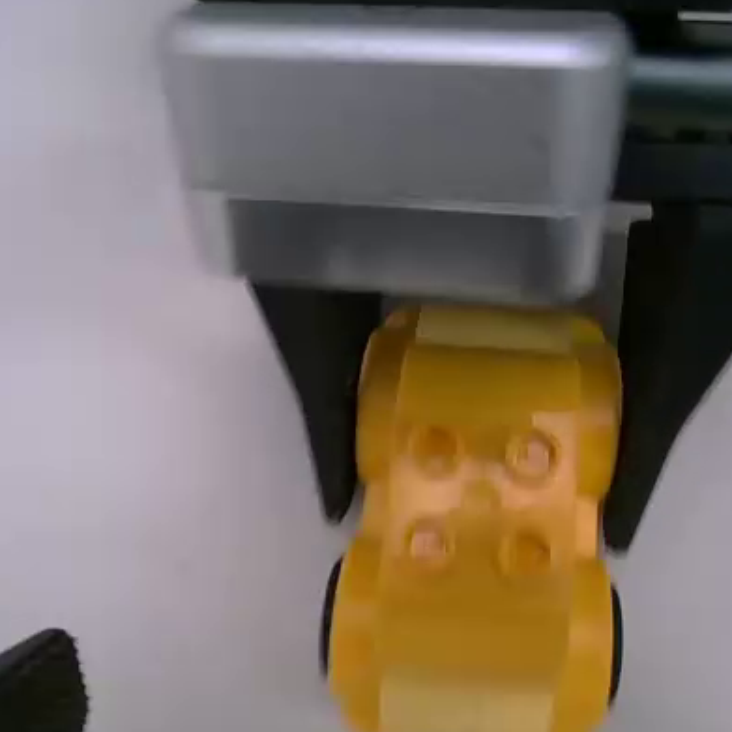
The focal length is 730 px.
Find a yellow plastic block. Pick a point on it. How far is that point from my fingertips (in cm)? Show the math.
Where the fingertips would meet: pixel (420, 667), depth ≈ 9.5 cm
Yellow plastic block: pixel (472, 600), depth ≈ 13.2 cm
Forward = object depth − fingertip depth = 13.2 − 9.5 = 3.7 cm
Right of the fingertips ≈ 1.0 cm
Down from the fingertips ≈ 0.1 cm
Straight-line distance = √(forward² + right² + down²) = √(3.7² + 1.0² + 0.1²) = 3.8 cm
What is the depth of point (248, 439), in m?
0.188
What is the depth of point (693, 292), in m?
0.123
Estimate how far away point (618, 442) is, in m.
0.148
